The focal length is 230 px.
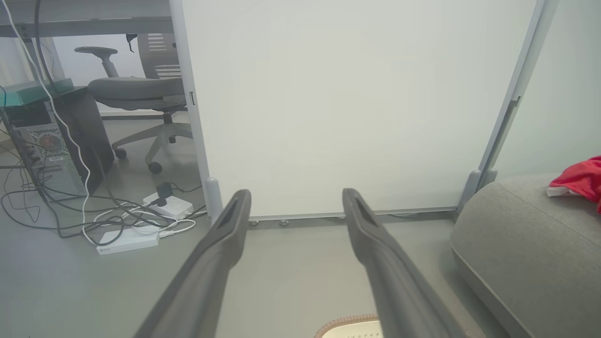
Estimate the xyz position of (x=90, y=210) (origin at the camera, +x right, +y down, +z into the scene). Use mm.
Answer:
(-940, 135, 972)

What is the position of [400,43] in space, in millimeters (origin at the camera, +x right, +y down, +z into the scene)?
(270, -375, 617)

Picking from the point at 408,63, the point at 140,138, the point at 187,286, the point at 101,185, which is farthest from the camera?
the point at 140,138

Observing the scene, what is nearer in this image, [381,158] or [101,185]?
[381,158]

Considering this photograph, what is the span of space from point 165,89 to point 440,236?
1578 millimetres

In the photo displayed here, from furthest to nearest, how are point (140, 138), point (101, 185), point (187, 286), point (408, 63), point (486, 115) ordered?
point (140, 138), point (101, 185), point (486, 115), point (408, 63), point (187, 286)

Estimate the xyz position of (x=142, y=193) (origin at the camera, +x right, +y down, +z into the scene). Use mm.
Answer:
(-802, 66, 1129)

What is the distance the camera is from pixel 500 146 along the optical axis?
81.7cm

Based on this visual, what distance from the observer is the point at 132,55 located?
81.56 inches

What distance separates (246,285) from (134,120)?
8.210ft

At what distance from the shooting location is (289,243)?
832 mm

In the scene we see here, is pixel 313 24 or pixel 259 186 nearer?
pixel 313 24

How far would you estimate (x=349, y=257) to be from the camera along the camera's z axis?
0.774 m

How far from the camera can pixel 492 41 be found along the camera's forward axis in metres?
0.637

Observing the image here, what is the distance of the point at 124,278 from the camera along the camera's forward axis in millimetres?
682

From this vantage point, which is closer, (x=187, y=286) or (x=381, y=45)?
(x=187, y=286)

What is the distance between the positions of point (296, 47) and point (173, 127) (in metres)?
1.286

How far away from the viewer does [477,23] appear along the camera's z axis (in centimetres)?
60.9

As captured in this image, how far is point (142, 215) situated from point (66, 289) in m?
0.346

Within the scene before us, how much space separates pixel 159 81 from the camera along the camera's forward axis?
1.283 metres

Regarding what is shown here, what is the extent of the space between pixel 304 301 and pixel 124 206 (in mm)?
925

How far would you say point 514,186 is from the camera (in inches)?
20.87

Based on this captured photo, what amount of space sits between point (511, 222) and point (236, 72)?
748mm
